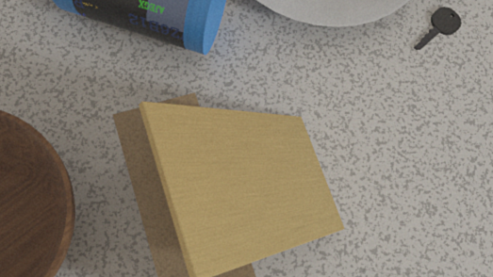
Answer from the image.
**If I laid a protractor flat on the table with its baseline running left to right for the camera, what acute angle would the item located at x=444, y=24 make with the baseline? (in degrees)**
roughly 42°

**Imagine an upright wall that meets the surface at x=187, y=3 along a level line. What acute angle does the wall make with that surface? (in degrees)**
roughly 54°

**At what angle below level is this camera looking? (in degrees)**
roughly 71°

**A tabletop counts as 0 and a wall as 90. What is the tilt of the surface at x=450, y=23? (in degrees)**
roughly 0°

